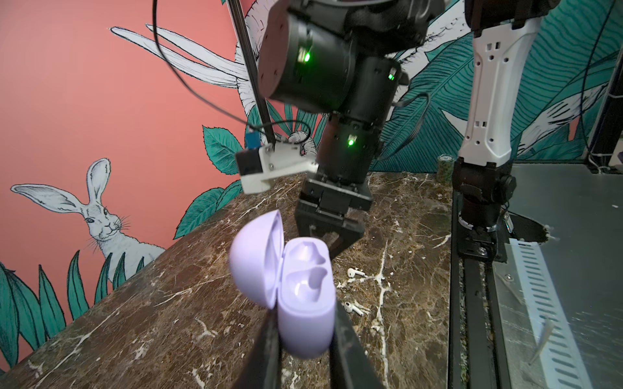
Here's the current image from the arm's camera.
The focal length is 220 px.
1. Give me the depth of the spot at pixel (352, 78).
Estimated at 17.6 cm.
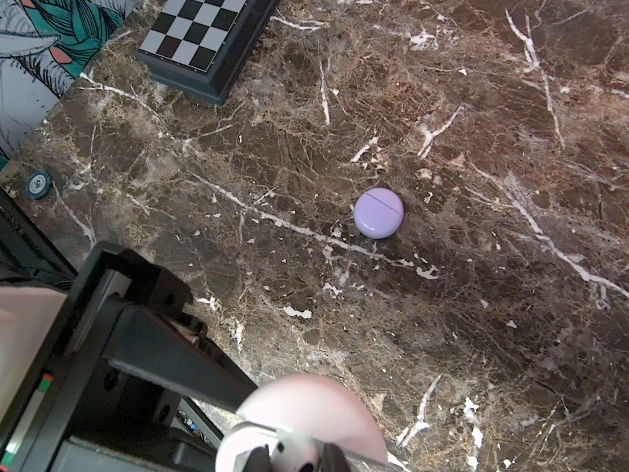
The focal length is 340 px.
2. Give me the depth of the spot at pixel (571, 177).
Estimated at 35.4 cm.
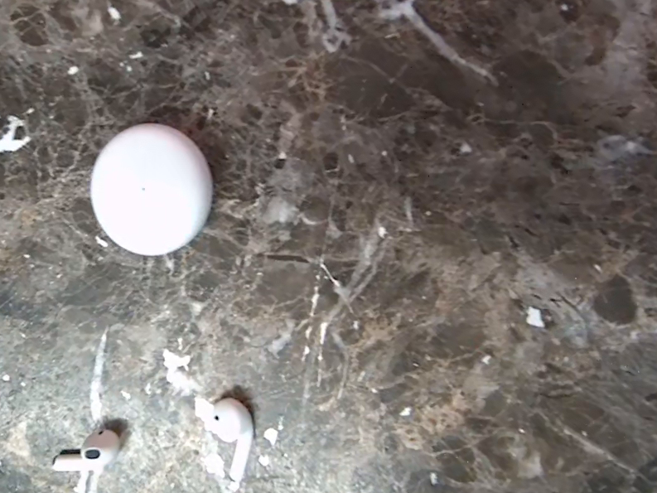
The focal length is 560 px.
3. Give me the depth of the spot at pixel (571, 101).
Estimated at 23.4 cm.
